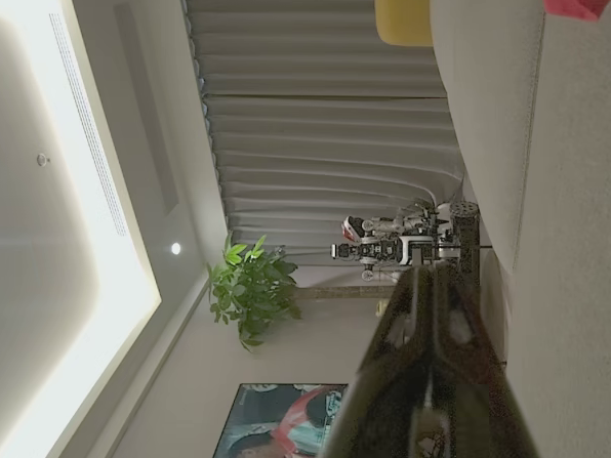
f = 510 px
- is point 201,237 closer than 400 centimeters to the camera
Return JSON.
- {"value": false}
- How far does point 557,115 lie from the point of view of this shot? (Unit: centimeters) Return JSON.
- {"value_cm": 34.3}
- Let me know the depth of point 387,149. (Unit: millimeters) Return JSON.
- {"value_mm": 4218}
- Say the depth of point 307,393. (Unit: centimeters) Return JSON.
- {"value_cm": 341.9}
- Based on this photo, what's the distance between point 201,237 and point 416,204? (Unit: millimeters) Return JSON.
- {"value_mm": 2014}
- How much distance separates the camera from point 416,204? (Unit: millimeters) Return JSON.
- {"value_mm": 4425}
